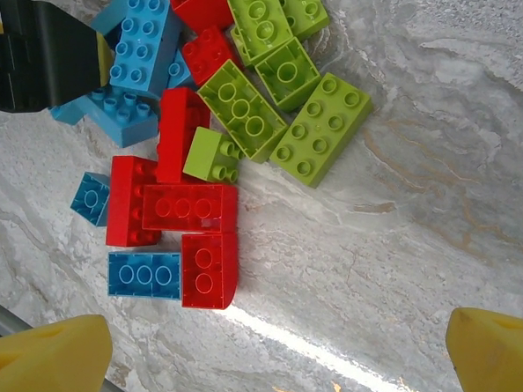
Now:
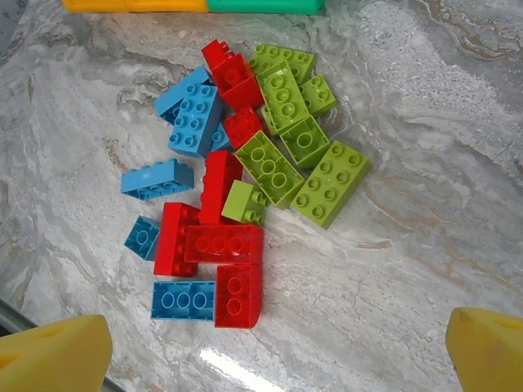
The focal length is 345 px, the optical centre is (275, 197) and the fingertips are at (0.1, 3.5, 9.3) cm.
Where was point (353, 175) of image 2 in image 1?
[350, 120]
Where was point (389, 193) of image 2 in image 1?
[395, 142]
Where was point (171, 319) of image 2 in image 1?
[131, 296]
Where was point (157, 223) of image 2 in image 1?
[108, 180]
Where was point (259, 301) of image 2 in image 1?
[234, 275]
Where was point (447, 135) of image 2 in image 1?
[475, 64]
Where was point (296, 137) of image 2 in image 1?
[276, 69]
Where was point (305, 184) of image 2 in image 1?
[288, 131]
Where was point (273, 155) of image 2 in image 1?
[247, 93]
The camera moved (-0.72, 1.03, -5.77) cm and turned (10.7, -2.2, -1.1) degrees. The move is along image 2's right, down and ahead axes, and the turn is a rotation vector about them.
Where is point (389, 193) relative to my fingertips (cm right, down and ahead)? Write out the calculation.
Same point in image 1: (395, 142)
Lens distortion: small
Without the rotation = (395, 142) rotated by (-10.7, 2.2, 1.1) degrees = (409, 209)
Disparity in x = 409 - 389 = 20 px
Pixels from centre = 409 - 275 = 134 px
Depth = (focal length * move right - pixels from centre * move ahead) / disparity = (345 * (-0.72) - 134 * (-5.77)) / 20 = (-248.4 - (-773.18)) / 20 = 524.78 / 20 = 26.2 cm
Right of the camera = (x - centre x) * depth / focal length = (389 - 275) * 26.2 / 345 = 8.7 cm
Down from the camera = (y - centre y) * depth / focal length = (193 - 197) * 26.2 / 345 = -0.3 cm
Offset = (right, down, depth) - fingertips = (8.7, -0.3, 26.2) - (0.1, 3.5, 9.3) = (8.6, -3.8, 16.9) cm
If I closed now, would that point be between the fingertips? no
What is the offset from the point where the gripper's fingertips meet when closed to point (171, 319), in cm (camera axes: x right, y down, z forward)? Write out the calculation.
Same point in image 1: (131, 296)
Lens distortion: small
Without the rotation = (131, 296) rotated by (-10.7, 2.2, 1.1) degrees = (134, 365)
Disparity in y = 365 - 319 = 46 px
Pixels from centre = 365 - 197 = 168 px
Depth = (focal length * move down - pixels from centre * move ahead) / disparity = (345 * 1.03 - 168 * (-5.77)) / 46 = (355.35 - (-969.36)) / 46 = 1324.71 / 46 = 28.8 cm
Right of the camera = (x - centre x) * depth / focal length = (171 - 275) * 28.8 / 345 = -8.7 cm
Down from the camera = (y - centre y) * depth / focal length = (319 - 197) * 28.8 / 345 = 10.2 cm
Offset = (right, down, depth) - fingertips = (-8.7, 10.2, 28.8) - (0.1, 3.5, 9.3) = (-8.8, 6.7, 19.5) cm
If I closed now, would that point be between the fingertips? no
